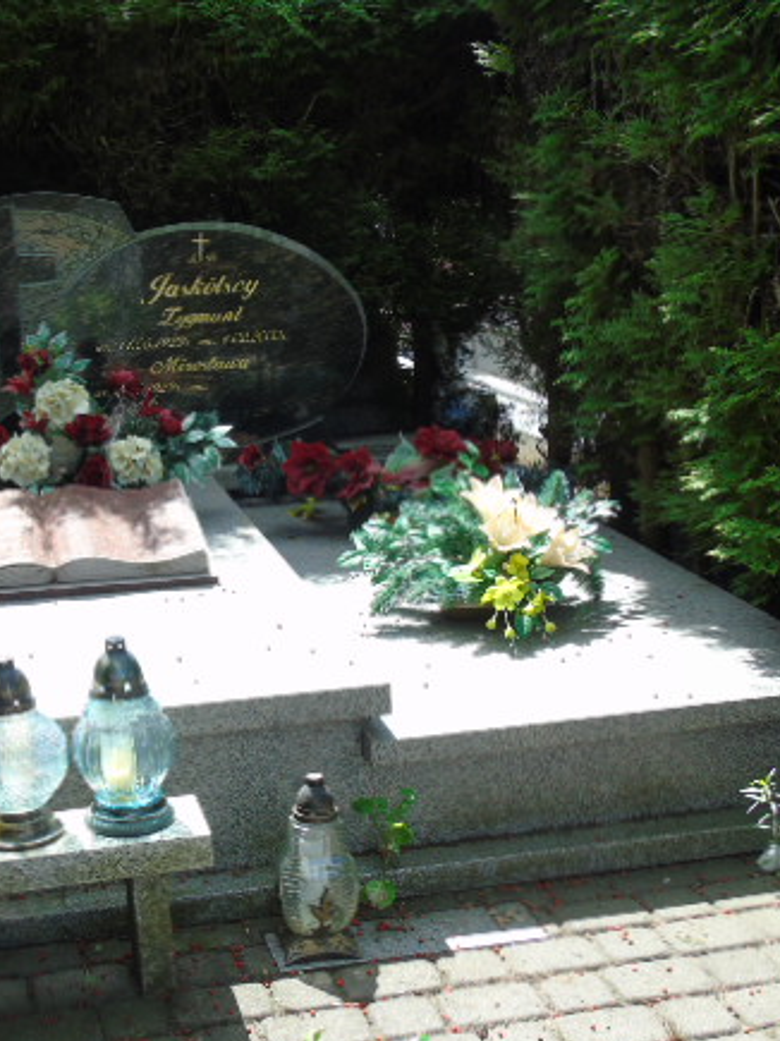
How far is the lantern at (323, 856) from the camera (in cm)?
269.7
